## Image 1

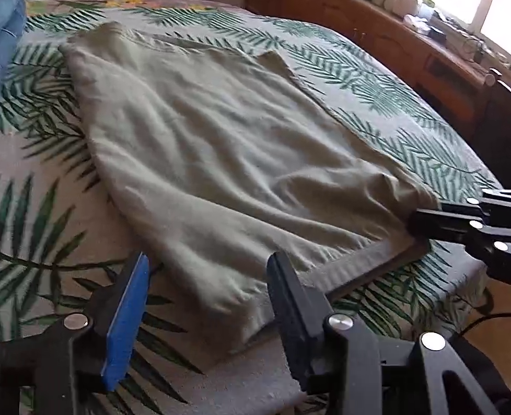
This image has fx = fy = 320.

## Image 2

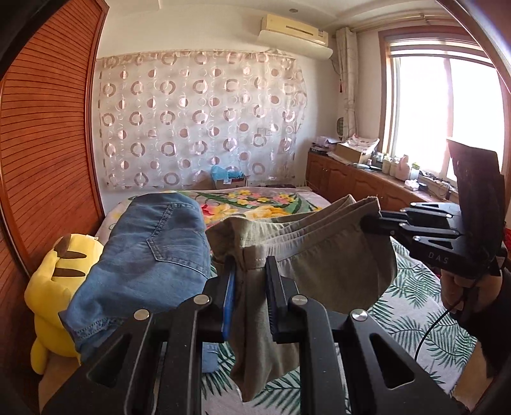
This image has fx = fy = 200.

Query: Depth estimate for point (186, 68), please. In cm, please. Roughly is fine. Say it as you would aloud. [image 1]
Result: twenty-five centimetres
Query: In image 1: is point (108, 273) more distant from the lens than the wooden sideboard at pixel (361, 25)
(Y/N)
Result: N
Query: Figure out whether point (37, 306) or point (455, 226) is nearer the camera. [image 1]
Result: point (37, 306)
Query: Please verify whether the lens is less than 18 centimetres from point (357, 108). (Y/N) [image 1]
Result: N
